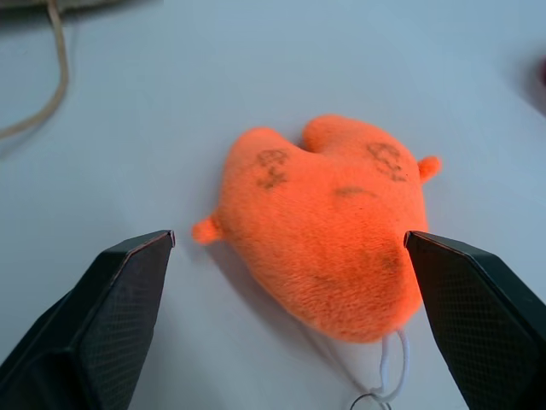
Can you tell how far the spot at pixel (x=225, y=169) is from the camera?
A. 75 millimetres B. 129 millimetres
B
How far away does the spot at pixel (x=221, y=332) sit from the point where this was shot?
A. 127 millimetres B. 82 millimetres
A
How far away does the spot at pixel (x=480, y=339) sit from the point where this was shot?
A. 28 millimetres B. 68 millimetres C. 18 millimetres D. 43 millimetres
B
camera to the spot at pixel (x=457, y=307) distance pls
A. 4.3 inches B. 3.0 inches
B
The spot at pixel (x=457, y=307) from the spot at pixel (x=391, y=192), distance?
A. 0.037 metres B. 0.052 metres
B
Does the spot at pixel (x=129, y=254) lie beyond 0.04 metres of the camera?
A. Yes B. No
A
